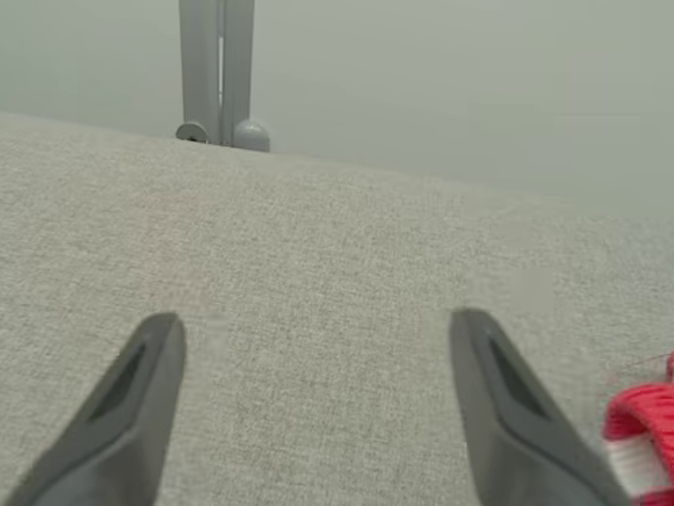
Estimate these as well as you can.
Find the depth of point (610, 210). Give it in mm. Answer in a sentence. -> Point (610, 210) has a depth from the camera of 410 millimetres.
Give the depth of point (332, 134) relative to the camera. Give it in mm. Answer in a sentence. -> Point (332, 134) appears at a camera distance of 723 millimetres.
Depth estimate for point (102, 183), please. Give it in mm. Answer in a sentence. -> Point (102, 183) appears at a camera distance of 340 millimetres.
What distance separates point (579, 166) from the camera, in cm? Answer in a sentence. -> From the lens, point (579, 166) is about 70.6 centimetres away.
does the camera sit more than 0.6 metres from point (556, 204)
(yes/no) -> no
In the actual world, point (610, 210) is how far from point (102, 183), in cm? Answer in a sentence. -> Measured point to point, point (610, 210) and point (102, 183) are 29.3 centimetres apart.
